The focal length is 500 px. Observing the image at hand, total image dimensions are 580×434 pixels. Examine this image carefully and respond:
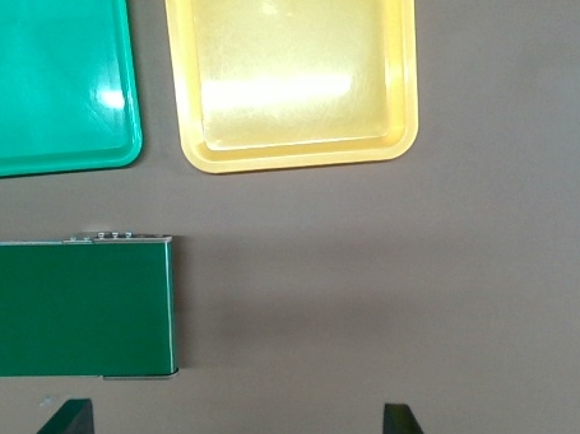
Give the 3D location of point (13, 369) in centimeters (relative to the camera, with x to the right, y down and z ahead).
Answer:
(-30.5, 16.9, 52.6)

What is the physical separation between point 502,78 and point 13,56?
1.835 feet

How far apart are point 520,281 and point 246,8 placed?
46.0cm

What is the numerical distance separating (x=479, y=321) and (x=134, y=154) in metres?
0.46

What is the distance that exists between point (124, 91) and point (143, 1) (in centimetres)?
10.0

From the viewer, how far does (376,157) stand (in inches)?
22.16

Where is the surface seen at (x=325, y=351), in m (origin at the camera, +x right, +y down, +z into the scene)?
(0.044, 0.169, 0.611)

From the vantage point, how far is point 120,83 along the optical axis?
0.56 meters

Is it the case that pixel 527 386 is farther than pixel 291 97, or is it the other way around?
pixel 527 386

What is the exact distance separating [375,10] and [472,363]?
1.449 ft

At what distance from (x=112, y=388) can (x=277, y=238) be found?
0.28 metres

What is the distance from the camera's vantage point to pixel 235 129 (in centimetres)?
57.3

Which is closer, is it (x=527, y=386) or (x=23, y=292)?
(x=23, y=292)

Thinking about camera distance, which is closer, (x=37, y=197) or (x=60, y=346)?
(x=60, y=346)

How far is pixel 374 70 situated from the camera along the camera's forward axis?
22.46 inches

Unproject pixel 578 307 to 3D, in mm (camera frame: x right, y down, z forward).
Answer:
(359, 113, 617)

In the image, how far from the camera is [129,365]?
0.53m

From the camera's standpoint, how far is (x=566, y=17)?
22.56 inches

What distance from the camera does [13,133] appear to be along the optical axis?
1.845ft

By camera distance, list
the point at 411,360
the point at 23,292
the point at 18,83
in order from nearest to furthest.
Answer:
the point at 23,292 < the point at 18,83 < the point at 411,360

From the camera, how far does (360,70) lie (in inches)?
22.43

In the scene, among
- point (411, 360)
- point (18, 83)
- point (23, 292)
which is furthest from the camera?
point (411, 360)

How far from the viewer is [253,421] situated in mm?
619
